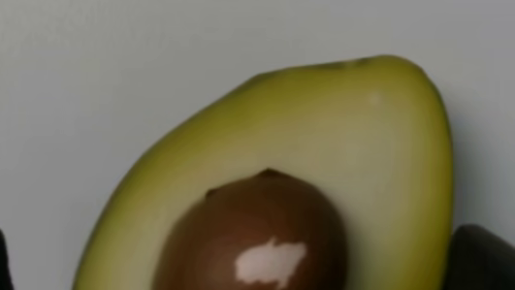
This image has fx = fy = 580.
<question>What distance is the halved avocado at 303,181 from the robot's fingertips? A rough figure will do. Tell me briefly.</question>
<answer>Distance is 0.02 m.</answer>
